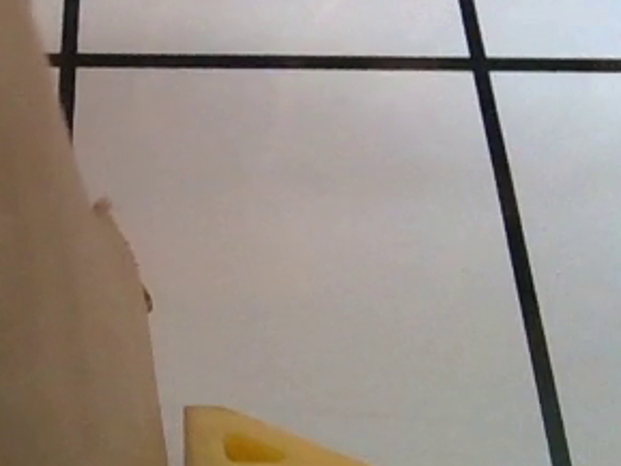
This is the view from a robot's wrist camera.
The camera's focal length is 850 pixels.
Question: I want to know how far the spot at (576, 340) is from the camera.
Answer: 19.2 cm

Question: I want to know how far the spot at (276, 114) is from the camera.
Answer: 19.9 cm

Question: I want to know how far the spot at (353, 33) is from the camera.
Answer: 21.1 cm

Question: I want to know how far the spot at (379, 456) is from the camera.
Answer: 17.5 cm

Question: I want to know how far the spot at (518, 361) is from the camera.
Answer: 18.8 cm

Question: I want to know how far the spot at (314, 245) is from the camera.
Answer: 18.9 cm

